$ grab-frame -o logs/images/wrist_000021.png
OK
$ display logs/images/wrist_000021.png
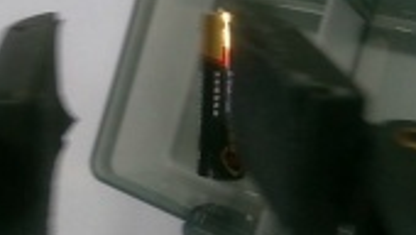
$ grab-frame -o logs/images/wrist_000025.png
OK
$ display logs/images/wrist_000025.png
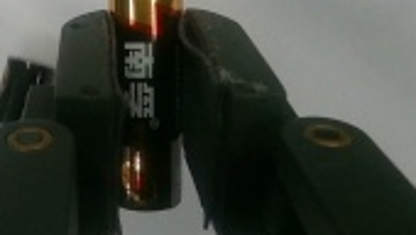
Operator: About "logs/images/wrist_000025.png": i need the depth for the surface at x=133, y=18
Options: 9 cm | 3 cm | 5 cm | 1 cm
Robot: 9 cm
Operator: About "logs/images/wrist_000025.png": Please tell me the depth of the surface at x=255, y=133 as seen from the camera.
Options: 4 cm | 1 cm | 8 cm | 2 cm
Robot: 8 cm
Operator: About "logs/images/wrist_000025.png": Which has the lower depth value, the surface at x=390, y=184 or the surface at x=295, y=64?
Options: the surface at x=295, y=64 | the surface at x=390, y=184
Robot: the surface at x=390, y=184
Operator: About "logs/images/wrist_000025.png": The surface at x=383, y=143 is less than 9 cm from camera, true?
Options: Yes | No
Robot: No
